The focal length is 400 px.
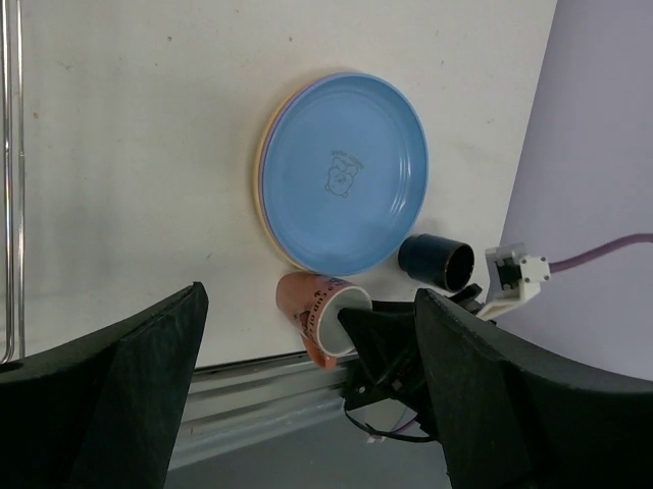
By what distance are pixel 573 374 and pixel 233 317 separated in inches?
13.92

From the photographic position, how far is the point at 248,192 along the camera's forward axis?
0.375m

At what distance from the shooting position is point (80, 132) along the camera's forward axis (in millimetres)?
281

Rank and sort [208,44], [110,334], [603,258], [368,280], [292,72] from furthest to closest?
1. [603,258]
2. [368,280]
3. [292,72]
4. [208,44]
5. [110,334]

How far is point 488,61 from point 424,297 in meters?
0.554

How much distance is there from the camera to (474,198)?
0.628 metres

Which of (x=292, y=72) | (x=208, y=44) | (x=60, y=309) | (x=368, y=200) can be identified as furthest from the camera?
(x=368, y=200)

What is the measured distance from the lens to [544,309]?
70.1 cm

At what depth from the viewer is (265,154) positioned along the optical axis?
1.122ft

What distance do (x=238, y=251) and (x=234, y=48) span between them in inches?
7.03

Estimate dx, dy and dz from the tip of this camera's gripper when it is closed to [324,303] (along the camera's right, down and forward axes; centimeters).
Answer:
(0.6, 3.2, 20.3)

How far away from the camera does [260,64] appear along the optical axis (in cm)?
35.4

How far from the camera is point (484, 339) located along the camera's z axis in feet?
0.310

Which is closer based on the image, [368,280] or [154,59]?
[154,59]

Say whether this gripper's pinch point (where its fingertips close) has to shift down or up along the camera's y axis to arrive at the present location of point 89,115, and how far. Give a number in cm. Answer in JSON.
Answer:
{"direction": "up", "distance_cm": 11.2}

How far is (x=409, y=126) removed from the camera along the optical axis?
425mm

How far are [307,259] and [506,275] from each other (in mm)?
184

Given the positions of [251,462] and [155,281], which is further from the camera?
[251,462]

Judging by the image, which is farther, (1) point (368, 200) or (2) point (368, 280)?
(2) point (368, 280)

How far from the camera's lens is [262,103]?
36.4 centimetres

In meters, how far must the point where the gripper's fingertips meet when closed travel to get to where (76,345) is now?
0.078

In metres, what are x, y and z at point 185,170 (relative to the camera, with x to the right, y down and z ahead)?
(-0.117, -0.064, 0.334)

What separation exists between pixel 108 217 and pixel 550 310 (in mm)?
693

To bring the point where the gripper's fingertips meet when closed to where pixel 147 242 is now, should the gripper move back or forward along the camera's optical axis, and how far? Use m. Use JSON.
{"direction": "forward", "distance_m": 0.178}

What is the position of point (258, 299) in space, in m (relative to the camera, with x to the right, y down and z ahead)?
(-0.068, 0.053, 0.410)

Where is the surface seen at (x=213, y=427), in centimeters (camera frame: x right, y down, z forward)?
(-11.5, 18.6, 40.9)

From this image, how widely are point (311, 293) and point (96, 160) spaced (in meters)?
0.204
